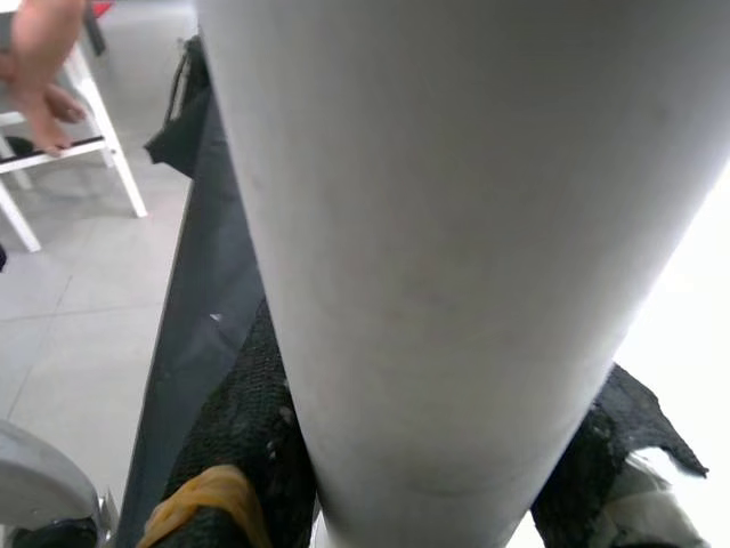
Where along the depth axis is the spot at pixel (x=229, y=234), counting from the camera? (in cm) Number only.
33.2
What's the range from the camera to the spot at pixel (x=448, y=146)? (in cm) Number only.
3.8
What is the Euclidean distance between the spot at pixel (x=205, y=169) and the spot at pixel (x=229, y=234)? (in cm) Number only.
8.8
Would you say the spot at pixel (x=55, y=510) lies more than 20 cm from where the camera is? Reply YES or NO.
YES
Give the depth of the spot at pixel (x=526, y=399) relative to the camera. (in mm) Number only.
54
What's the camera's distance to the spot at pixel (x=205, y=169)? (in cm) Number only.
38.7
